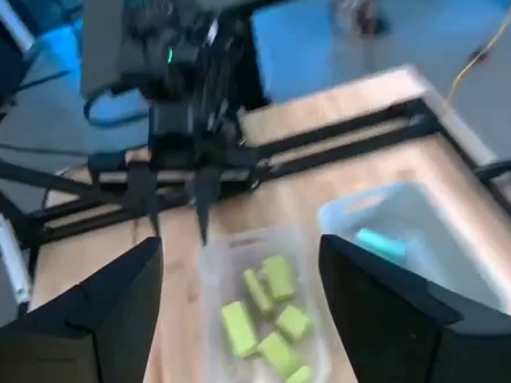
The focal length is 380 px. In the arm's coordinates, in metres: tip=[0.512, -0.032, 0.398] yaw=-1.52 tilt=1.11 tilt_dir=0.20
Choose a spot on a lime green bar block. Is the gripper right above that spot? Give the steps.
Lime green bar block: pixel (234, 314)
Spot straight below the gripper: below the picture
Error right in the picture ~ -0.090 m
Error up in the picture ~ 0.142 m
Picture right, in the arm's axes = (cos(yaw), sin(yaw)) = (cos(-1.52), sin(-1.52)) = (0.051, -0.999)
Picture up, in the arm's axes = (-sin(yaw), cos(yaw)) = (0.999, 0.051)
Move = error right * picture right + error up * picture up = -0.090 * (0.051, -0.999) + 0.142 * (0.999, 0.051) = (0.137, 0.097) m
Target = tip + move = (0.512, -0.032) + (0.137, 0.097) = (0.649, 0.065) m
Distance to move = sqrt(0.137**2 + 0.097**2) = 0.168 m
Lined up (within 0.02 m)? 0.168 >= 0.02, so no
